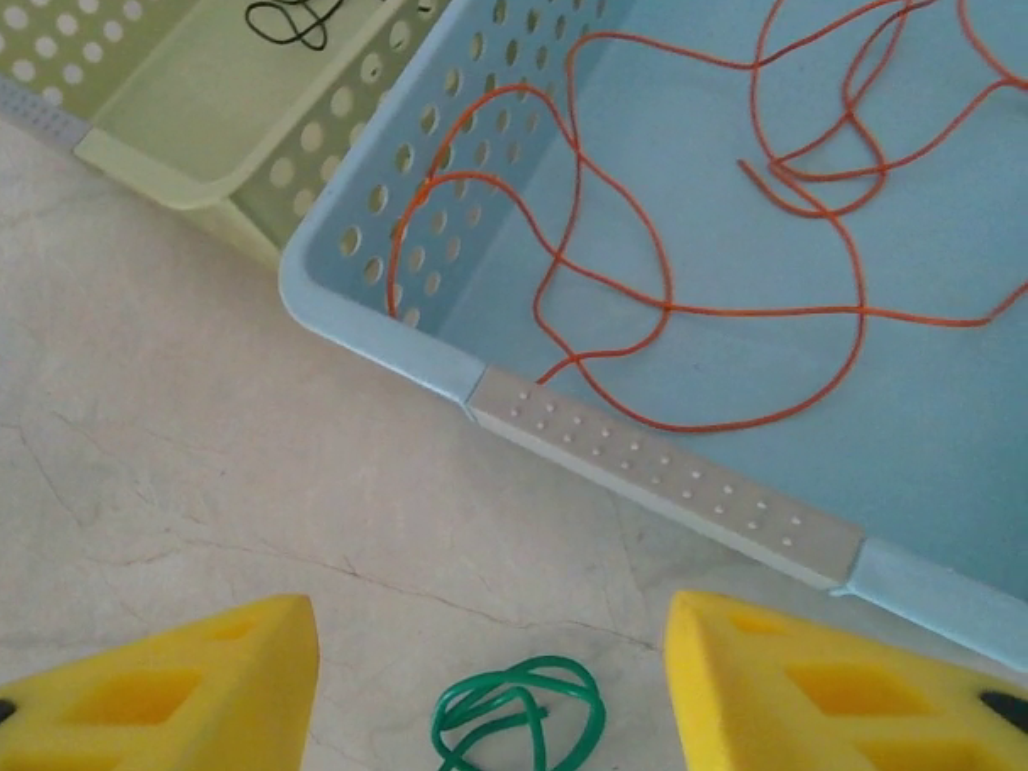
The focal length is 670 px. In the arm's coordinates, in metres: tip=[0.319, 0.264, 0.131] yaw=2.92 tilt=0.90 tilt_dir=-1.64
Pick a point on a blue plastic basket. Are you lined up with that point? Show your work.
Blue plastic basket: pixel (910, 458)
Going straight down, the gripper lands at: (562, 653)
Offset right in the picture ~ 0.105 m
Offset up in the picture ~ 0.050 m
Picture right, in the arm's axes = (cos(yaw), sin(yaw)) = (cos(2.92), sin(2.92)) = (-0.976, 0.220)
Picture up, in the arm's axes = (-sin(yaw), cos(yaw)) = (-0.220, -0.976)
Move = offset right * picture right + offset up * picture up = 0.105 * (-0.976, 0.220) + 0.050 * (-0.220, -0.976) = (-0.113, -0.026) m
Goal = tip + move = (0.319, 0.264) + (-0.113, -0.026) = (0.206, 0.238) m
Length of the move = sqrt((-0.113)**2 + (-0.026)**2) = 0.116 m
Lined up (within 0.02 m)? 0.116 >= 0.02, so no
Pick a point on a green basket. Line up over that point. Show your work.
Green basket: pixel (138, 68)
Going straight down, the gripper lands at: (562, 653)
Offset right in the picture ~ -0.200 m
Offset up in the picture ~ 0.280 m
Picture right, in the arm's axes = (cos(yaw), sin(yaw)) = (cos(2.92), sin(2.92)) = (-0.976, 0.220)
Picture up, in the arm's axes = (-sin(yaw), cos(yaw)) = (-0.220, -0.976)
Move = offset right * picture right + offset up * picture up = -0.200 * (-0.976, 0.220) + 0.280 * (-0.220, -0.976) = (0.134, -0.317) m
Goal = tip + move = (0.319, 0.264) + (0.134, -0.317) = (0.453, -0.053) m
Length of the move = sqrt(0.134**2 + (-0.317)**2) = 0.344 m
Already lined up (within 0.02 m)? 0.344 >= 0.02, so no
